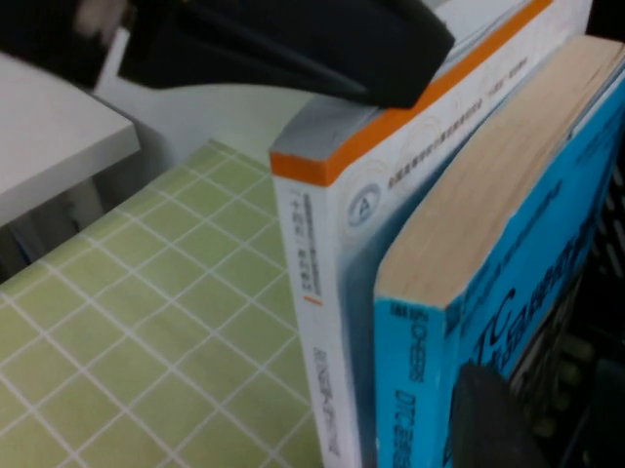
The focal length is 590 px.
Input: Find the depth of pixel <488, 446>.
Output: 8.4 centimeters
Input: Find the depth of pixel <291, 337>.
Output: 43.1 centimeters
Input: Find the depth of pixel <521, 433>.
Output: 8.7 centimeters
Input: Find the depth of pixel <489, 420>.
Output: 9.0 centimeters
